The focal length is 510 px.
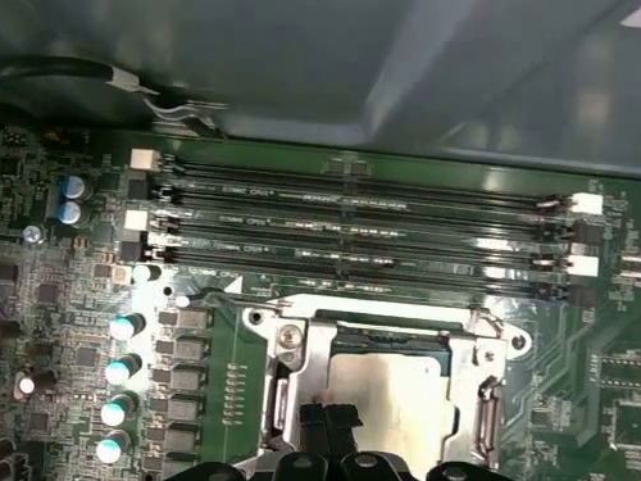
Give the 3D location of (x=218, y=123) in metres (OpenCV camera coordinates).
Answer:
(-0.036, -0.041, 0.178)

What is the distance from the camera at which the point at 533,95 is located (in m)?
0.123

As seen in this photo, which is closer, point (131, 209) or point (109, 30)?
point (109, 30)

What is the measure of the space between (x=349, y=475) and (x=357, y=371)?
0.220 feet

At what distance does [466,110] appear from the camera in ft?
0.451

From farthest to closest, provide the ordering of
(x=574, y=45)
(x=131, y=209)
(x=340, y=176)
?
(x=340, y=176), (x=131, y=209), (x=574, y=45)

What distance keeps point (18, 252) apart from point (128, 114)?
0.064m

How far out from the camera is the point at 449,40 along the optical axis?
0.098m

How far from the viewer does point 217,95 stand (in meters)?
0.153

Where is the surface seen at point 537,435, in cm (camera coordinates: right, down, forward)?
(7.8, 7.0, 18.6)

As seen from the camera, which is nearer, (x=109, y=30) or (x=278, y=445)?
(x=109, y=30)

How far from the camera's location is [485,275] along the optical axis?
7.28 inches

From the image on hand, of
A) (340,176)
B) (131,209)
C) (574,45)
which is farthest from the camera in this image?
(340,176)

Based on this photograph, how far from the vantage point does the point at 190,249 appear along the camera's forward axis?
0.178 metres

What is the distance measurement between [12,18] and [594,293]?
0.182 m

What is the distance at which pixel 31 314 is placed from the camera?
0.175 m

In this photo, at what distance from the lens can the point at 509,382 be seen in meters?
0.186

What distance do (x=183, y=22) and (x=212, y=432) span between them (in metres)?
0.136

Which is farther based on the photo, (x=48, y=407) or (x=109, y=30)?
(x=48, y=407)

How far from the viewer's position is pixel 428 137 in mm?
167

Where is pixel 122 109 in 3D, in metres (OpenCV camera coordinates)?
(-0.065, -0.043, 0.163)

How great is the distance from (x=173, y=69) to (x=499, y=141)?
103 mm

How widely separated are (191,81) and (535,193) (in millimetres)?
125
